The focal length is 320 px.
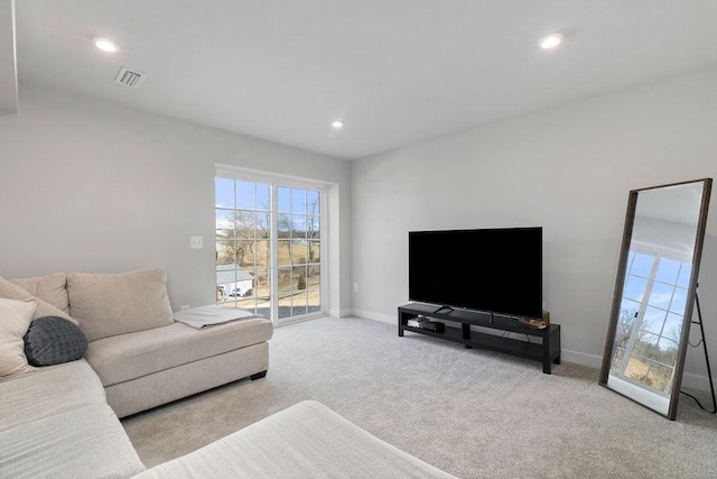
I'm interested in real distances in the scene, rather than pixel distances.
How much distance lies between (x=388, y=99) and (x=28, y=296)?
3020 millimetres

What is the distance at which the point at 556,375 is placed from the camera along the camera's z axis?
271 centimetres

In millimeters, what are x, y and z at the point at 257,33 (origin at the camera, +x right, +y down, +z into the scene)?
(-620, -1261, 1979)

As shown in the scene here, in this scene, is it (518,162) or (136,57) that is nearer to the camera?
(136,57)

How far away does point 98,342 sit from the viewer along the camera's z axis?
7.39 ft

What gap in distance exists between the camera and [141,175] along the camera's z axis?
3084 millimetres

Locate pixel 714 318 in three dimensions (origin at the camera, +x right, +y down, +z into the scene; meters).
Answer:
(2.61, 0.58, 2.38)

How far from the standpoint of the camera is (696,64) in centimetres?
237

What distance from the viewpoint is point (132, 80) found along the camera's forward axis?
2.50 metres

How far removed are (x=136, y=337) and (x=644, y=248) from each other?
3843 millimetres

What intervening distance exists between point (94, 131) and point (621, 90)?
4.55 metres

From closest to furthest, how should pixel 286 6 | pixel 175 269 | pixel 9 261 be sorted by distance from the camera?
pixel 286 6 → pixel 9 261 → pixel 175 269

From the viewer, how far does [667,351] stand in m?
2.21

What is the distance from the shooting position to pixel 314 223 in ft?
16.0

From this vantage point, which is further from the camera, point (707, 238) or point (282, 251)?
point (282, 251)

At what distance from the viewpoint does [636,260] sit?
2.50 meters

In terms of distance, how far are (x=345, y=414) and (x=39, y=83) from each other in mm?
3443

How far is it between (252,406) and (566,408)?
2.11 m

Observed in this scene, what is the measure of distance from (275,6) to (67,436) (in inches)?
83.8

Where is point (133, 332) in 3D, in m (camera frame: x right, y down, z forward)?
(-1.72, 0.71, 2.48)

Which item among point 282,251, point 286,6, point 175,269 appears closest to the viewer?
point 286,6

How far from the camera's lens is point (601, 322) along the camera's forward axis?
2855 mm
